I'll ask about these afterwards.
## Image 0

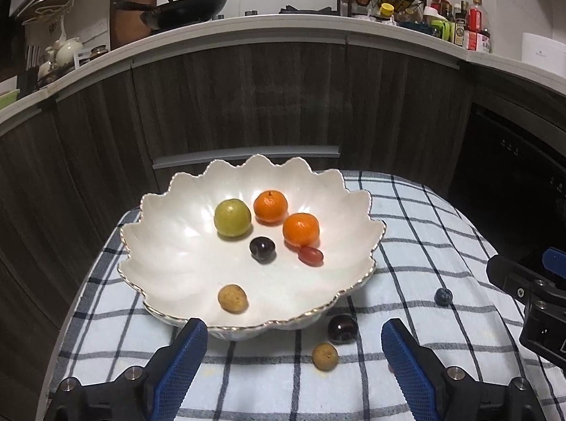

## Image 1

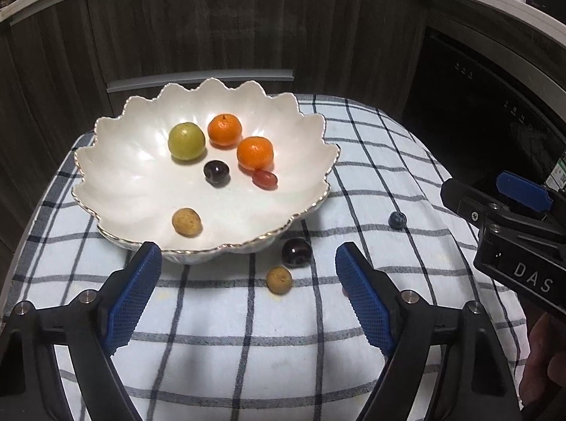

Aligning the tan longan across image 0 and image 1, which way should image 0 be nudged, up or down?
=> up
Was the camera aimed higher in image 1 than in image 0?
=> no
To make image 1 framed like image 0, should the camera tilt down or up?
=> up
